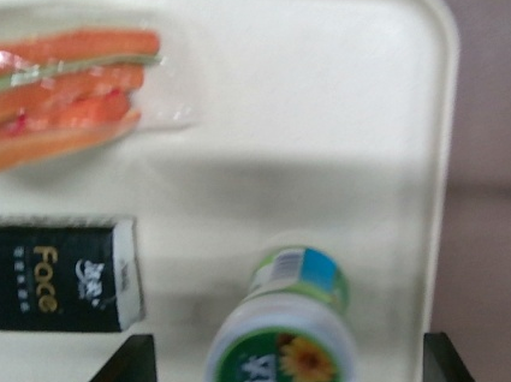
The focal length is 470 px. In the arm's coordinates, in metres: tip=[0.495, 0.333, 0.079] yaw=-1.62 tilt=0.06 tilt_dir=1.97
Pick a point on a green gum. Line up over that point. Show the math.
Green gum: at (284, 368)
Spot straight below the gripper: (294, 335)
Error right in the image ≈ -0.003 m
Error up in the image ≈ -0.012 m
Image right, in the arm's axes = (cos(yaw), sin(yaw)) = (cos(-1.62), sin(-1.62)) = (-0.049, -0.999)
Image up, in the arm's axes = (-sin(yaw), cos(yaw)) = (0.999, -0.049)
Move = error right * image right + error up * image up = -0.003 * (-0.049, -0.999) + (-0.012) * (0.999, -0.049) = (-0.012, 0.004) m
Goal = tip + move = (0.495, 0.333) + (-0.012, 0.004) = (0.483, 0.337) m
Distance to move = sqrt((-0.012)^2 + 0.004^2) = 0.013 m
Lined up to begin with (within 0.02 m)? 0.013 < 0.02, so yes
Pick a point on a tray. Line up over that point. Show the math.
Tray: at (330, 72)
Spot straight below the gripper: (294, 335)
Error right in the image ≈ 0.009 m
Error up in the image ≈ 0.093 m
Image right, in the arm's axes = (cos(yaw), sin(yaw)) = (cos(-1.62), sin(-1.62)) = (-0.049, -0.999)
Image up, in the arm's axes = (-sin(yaw), cos(yaw)) = (0.999, -0.049)
Move = error right * image right + error up * image up = 0.009 * (-0.049, -0.999) + 0.093 * (0.999, -0.049) = (0.092, -0.014) m
Goal = tip + move = (0.495, 0.333) + (0.092, -0.014) = (0.587, 0.319) m
Distance to move = sqrt(0.092^2 + (-0.014)^2) = 0.093 m
Lined up to begin with (within 0.02 m)? 0.093 >= 0.02, so no
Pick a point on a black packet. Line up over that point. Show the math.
Black packet: at (53, 273)
Spot straight below the gripper: (294, 335)
Error right in the image ≈ -0.118 m
Error up in the image ≈ 0.002 m
Image right, in the arm's axes = (cos(yaw), sin(yaw)) = (cos(-1.62), sin(-1.62)) = (-0.049, -0.999)
Image up, in the arm's axes = (-sin(yaw), cos(yaw)) = (0.999, -0.049)
Move = error right * image right + error up * image up = -0.118 * (-0.049, -0.999) + 0.002 * (0.999, -0.049) = (0.008, 0.118) m
Goal = tip + move = (0.495, 0.333) + (0.008, 0.118) = (0.503, 0.451) m
Distance to move = sqrt(0.008^2 + 0.118^2) = 0.118 m
Lined up to begin with (within 0.02 m)? 0.118 >= 0.02, so no
